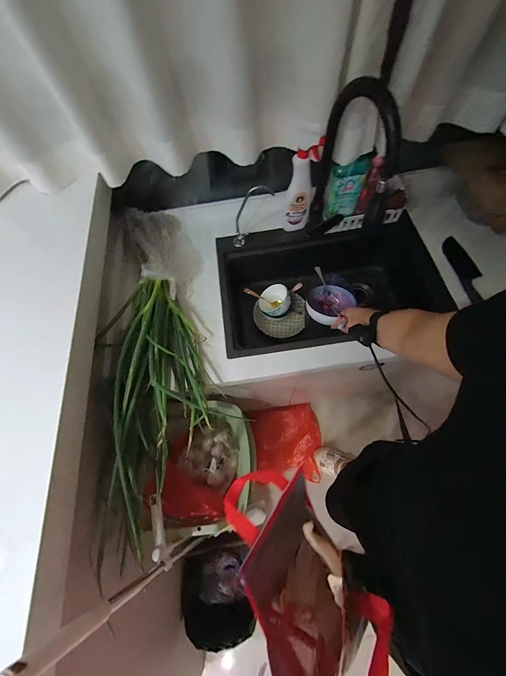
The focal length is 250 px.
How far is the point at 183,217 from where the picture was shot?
92.4cm

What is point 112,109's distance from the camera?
0.593m

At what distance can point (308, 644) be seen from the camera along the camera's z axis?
0.508 meters

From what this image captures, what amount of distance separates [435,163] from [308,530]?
1.293 metres

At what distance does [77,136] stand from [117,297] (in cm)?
42.3

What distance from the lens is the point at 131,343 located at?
0.646 metres

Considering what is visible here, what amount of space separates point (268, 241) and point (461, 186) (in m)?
0.681

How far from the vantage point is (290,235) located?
92.9 cm

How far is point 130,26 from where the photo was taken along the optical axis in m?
0.478

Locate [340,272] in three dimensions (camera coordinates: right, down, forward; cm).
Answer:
(34.8, -26.0, 101.6)

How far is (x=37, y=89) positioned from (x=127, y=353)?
57.1 centimetres

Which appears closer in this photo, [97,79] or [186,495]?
[97,79]

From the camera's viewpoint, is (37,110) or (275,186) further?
(275,186)

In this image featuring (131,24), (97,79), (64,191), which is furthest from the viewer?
(64,191)

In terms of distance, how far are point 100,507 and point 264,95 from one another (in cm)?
104.9

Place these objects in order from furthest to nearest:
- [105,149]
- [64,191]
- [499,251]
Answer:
[499,251]
[64,191]
[105,149]

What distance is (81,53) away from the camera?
51.2cm

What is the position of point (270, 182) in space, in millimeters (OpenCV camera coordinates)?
(65, -566, 926)

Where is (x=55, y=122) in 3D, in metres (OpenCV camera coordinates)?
(-0.451, -0.489, 0.580)

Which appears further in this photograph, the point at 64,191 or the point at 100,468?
the point at 64,191

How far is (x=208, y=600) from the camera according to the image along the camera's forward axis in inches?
38.77

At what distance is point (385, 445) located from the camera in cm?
77.9

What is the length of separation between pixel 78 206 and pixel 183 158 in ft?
1.106
